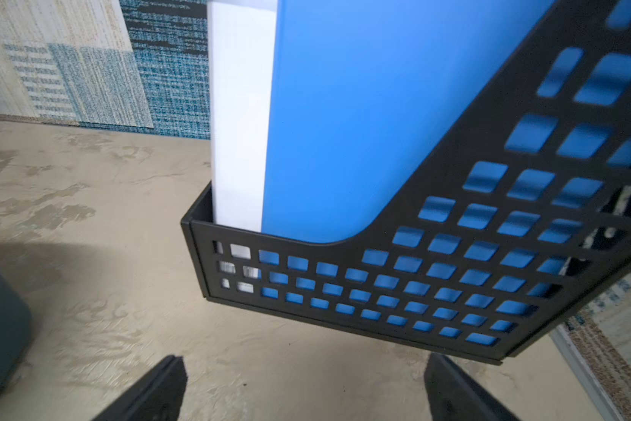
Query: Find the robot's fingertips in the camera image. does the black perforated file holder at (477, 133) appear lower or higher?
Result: higher
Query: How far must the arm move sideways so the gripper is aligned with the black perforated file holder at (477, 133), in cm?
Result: right: 7.1
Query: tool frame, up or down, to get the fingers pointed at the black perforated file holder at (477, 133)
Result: up
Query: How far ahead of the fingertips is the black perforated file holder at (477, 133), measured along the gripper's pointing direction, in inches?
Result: 2.0
